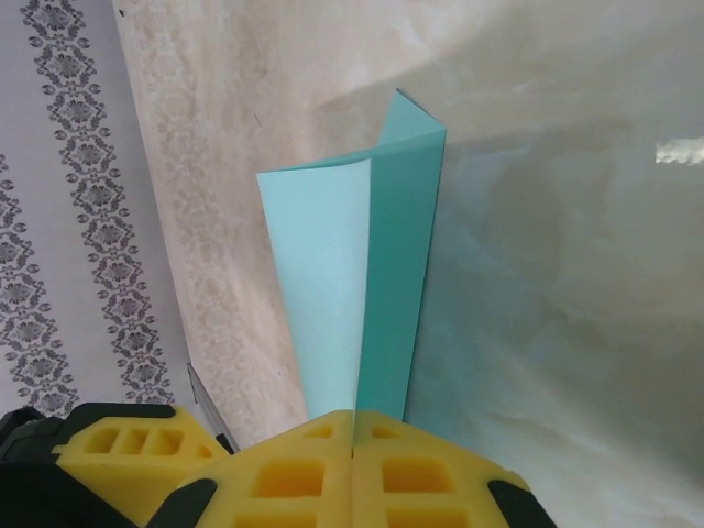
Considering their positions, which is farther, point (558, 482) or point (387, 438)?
point (558, 482)

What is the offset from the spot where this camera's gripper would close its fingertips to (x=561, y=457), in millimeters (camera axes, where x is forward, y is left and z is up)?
(4, -47, -8)

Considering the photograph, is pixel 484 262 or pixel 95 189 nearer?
pixel 484 262

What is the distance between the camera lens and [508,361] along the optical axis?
10.5 cm

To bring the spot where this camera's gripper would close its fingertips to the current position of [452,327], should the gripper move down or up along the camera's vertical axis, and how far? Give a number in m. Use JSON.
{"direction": "up", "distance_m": 0.019}

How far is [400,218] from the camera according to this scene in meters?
0.113

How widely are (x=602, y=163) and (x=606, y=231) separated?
0.012 metres

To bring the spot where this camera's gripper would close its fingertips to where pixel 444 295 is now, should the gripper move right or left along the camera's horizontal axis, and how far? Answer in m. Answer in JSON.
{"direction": "right", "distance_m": 0.025}

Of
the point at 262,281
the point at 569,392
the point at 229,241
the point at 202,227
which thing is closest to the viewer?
the point at 569,392

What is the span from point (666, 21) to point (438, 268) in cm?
7.1

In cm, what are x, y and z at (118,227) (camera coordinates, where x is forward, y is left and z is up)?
(63.8, 34.8, 6.2)

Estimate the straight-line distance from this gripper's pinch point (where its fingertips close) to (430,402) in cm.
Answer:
5.1

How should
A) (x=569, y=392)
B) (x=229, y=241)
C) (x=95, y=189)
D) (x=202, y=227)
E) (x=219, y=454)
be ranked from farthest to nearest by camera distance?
(x=95, y=189) → (x=202, y=227) → (x=229, y=241) → (x=219, y=454) → (x=569, y=392)

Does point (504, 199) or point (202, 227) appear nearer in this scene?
point (504, 199)

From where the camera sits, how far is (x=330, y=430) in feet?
0.265

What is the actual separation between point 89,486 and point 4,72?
2.078ft

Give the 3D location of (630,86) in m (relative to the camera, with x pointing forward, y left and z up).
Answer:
(0.069, -0.045, 0.029)

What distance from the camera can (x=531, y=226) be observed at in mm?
91

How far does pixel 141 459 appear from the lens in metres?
0.141

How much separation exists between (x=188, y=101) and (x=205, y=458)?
0.263 m

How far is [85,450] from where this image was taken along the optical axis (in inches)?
5.57

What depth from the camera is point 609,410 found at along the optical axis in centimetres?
8.5

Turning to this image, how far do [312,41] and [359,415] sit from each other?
126mm

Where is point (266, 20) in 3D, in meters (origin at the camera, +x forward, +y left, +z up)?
(0.176, 0.035, 0.102)

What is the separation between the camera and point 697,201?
0.213ft

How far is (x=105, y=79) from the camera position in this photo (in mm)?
596

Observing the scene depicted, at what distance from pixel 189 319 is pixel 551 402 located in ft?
1.769
